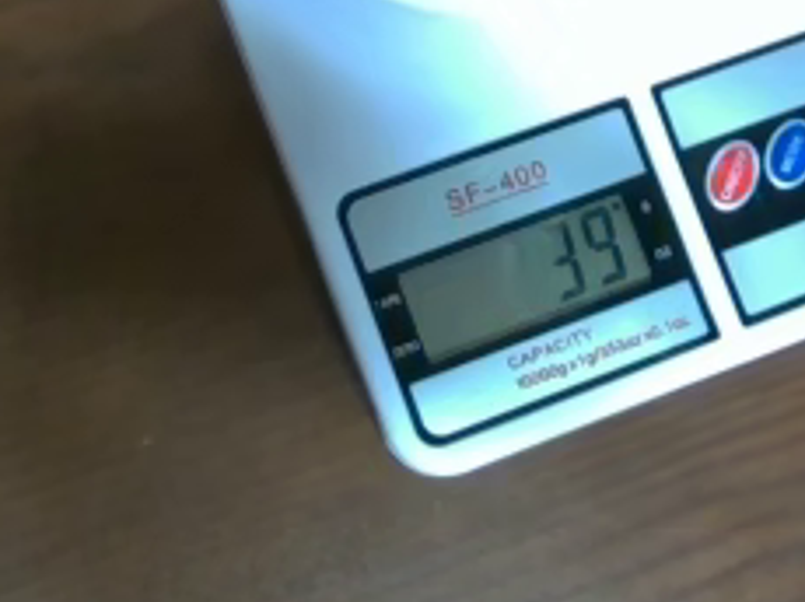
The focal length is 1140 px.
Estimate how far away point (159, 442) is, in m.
0.244
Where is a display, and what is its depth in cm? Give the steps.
Pixel: (558, 264)
Edges: (415, 319), (634, 235)
Span in pixels = sqrt((634 - 415)^2 + (319 - 235)^2) = 235 px
True span ≈ 5.0 cm
Distance from the camera = focal length * true span / span in pixels = 1140 * 5.0 / 235 = 24.3 cm
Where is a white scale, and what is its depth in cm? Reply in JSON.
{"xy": [642, 152], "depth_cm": 24.4}
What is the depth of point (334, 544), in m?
0.241
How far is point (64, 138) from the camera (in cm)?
25.9
